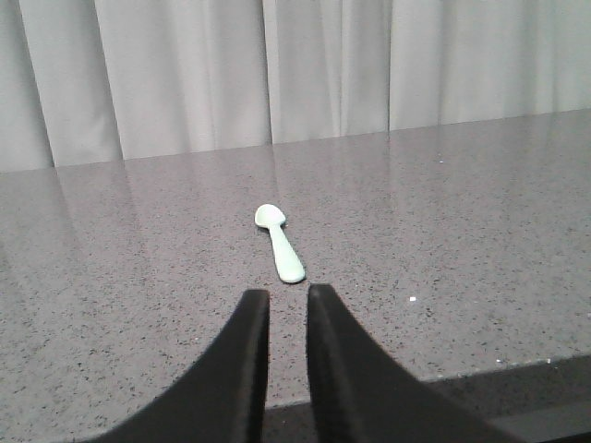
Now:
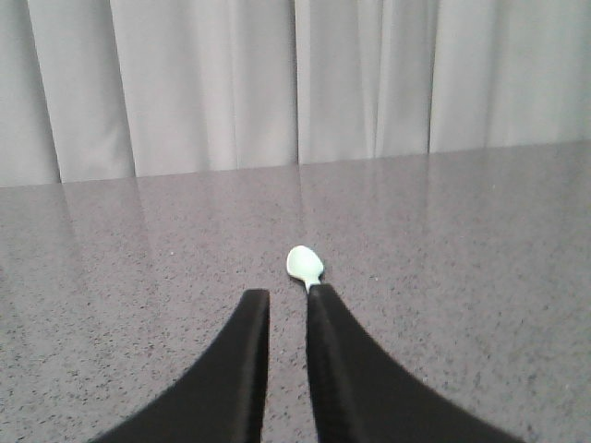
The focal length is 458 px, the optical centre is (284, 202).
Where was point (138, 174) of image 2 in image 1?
[126, 157]
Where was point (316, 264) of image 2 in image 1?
[279, 216]
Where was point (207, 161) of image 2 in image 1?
[188, 145]
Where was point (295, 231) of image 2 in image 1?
[266, 195]
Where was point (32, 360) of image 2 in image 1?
[47, 292]
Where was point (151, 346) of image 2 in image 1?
[144, 278]
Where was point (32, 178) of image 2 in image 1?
[27, 164]
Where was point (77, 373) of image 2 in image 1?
[84, 298]
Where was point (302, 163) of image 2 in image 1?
[275, 143]
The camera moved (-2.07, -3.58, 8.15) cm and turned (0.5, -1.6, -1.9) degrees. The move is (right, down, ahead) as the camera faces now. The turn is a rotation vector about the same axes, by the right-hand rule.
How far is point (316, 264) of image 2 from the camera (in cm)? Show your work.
In image 1: (279, 216)
Lens distortion: small
Without the rotation = (279, 216) rotated by (-0.5, 1.6, 1.9) degrees = (291, 220)
Shift in y = 220 - 264 = -44 px
Pixels from centre = 220 - 202 = 18 px
Depth = (focal length · move down - pixels from centre · move ahead) / shift = (458 · (-3.58) - 18 · 8.15) / (-44) = (-1639.64 - 146.7) / (-44) = -1786.34 / (-44) = 40.6 cm
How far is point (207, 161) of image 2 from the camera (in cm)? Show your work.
In image 1: (188, 145)
Lens distortion: small
Without the rotation = (188, 145) rotated by (-0.5, 1.6, 1.9) degrees = (203, 146)
Shift in y = 146 - 161 = -15 px
Pixels from centre = 146 - 202 = -56 px
Depth = (focal length · move down - pixels from centre · move ahead) / shift = (458 · (-3.58) - (-56) · 8.15) / (-15) = (-1639.64 - (-456.4)) / (-15) = -1183.24 / (-15) = 78.9 cm
